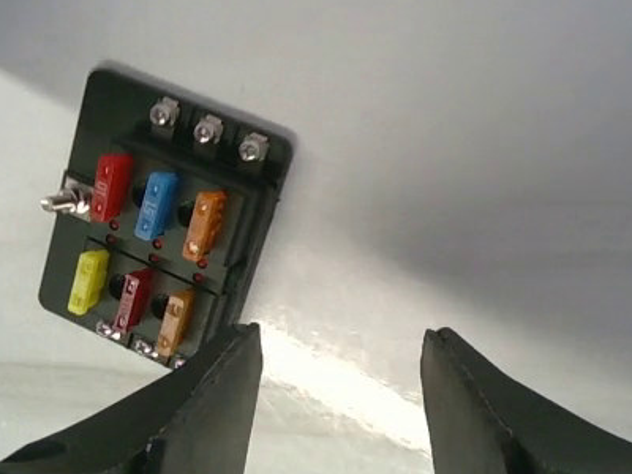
1. Quick one: depth of the spot at pixel column 70, row 386?
A. 0.12 m B. 0.06 m C. 0.23 m
C. 0.23 m
2. Estimate the depth separation of the spot at pixel column 324, row 370 relative to the spot at pixel column 252, row 357.
A. 0.06 m B. 0.04 m
A. 0.06 m
3. Measured from the camera, is the spot at pixel column 425, row 26 farther than the spot at pixel column 275, row 332?
A. No B. Yes
A. No
4. The spot at pixel column 321, row 114 — depth?
A. 0.30 m B. 0.18 m
B. 0.18 m
5. How far does the camera sit from the spot at pixel column 57, row 135?
A. 0.21 m B. 0.36 m
A. 0.21 m
6. Estimate the true distance between the spot at pixel column 57, row 135 and the spot at pixel column 321, row 114.
A. 0.05 m B. 0.09 m
B. 0.09 m
